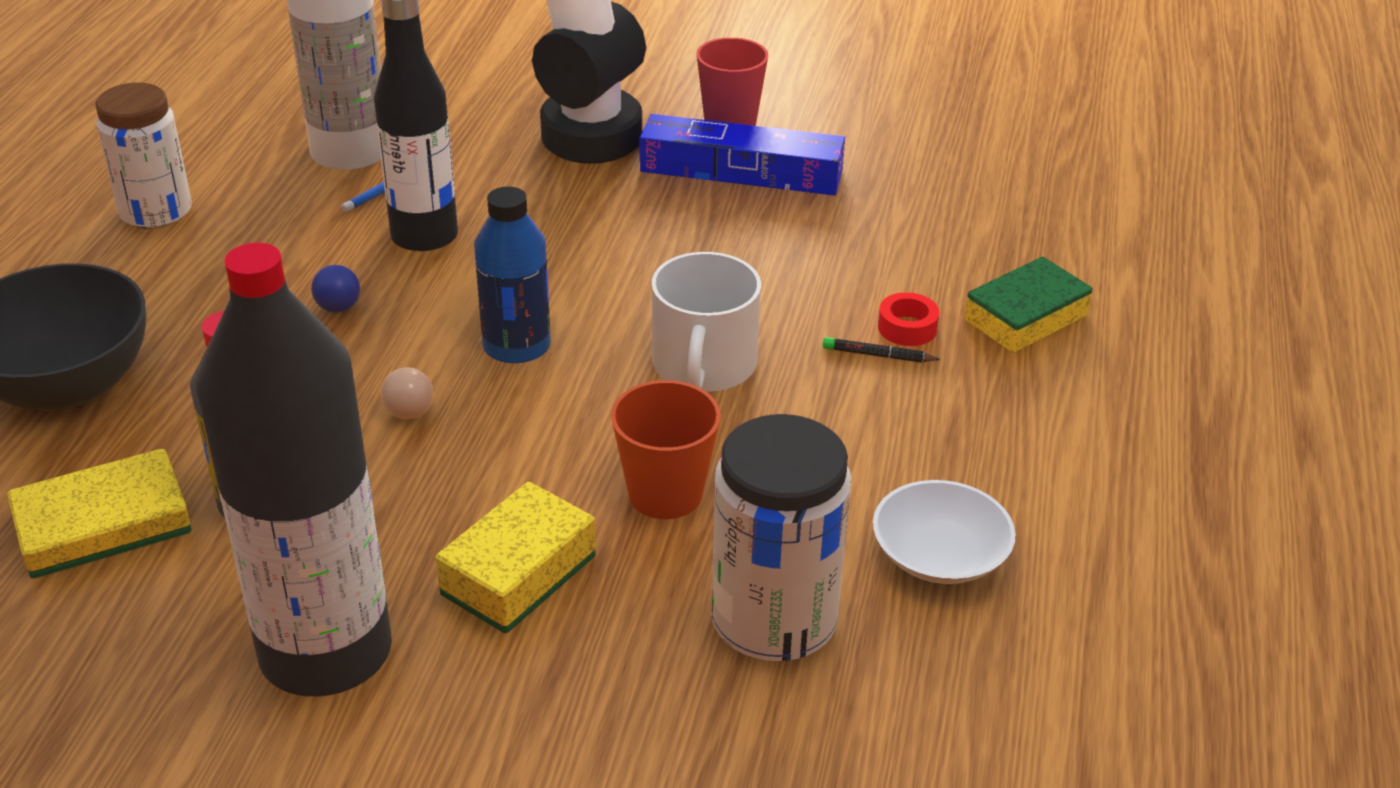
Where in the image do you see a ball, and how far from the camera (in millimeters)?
[406, 393], 1259 millimeters

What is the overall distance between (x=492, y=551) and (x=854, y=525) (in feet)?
0.87

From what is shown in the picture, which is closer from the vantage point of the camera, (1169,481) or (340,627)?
(340,627)

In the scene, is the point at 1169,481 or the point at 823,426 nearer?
the point at 823,426

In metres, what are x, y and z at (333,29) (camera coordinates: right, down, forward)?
(-0.325, -0.323, 1.475)

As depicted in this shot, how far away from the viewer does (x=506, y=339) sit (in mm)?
1327

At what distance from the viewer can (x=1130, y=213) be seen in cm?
152.8

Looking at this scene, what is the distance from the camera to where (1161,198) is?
1.55m

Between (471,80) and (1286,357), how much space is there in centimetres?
84.1

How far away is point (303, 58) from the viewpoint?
4.928ft

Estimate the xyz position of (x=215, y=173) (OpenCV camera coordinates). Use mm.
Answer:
(-453, -206, 1556)

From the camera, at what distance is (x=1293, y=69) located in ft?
5.74

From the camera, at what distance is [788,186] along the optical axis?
60.87 inches

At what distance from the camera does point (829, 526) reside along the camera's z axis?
102.9 cm

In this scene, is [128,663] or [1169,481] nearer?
[128,663]

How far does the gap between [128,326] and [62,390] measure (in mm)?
104

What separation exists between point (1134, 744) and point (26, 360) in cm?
88.9

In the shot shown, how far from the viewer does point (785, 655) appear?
42.89 inches
